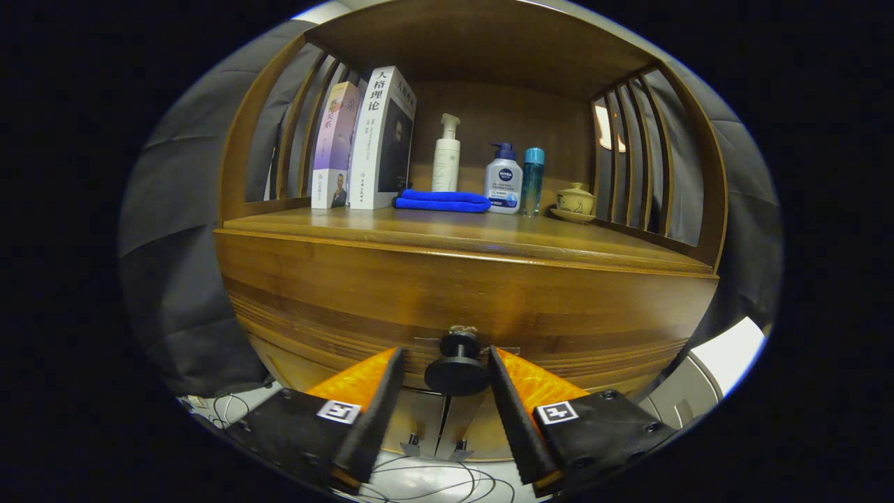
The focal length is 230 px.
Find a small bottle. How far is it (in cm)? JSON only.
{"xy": [504, 173], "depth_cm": 34.1}
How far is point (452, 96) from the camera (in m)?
0.390
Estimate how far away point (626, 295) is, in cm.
12.3
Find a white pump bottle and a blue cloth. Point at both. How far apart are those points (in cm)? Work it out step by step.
White pump bottle: pixel (445, 172), depth ≈ 35.5 cm
Blue cloth: pixel (438, 201), depth ≈ 31.2 cm
Difference across the image ≈ 7.4 cm
Depth difference = 35.5 - 31.2 = 4.3 cm
Total distance = sqrt(difference across the image^2 + depth difference^2) = sqrt(7.4^2 + 4.3^2) = 8.6 cm
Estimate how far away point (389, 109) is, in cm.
24.7
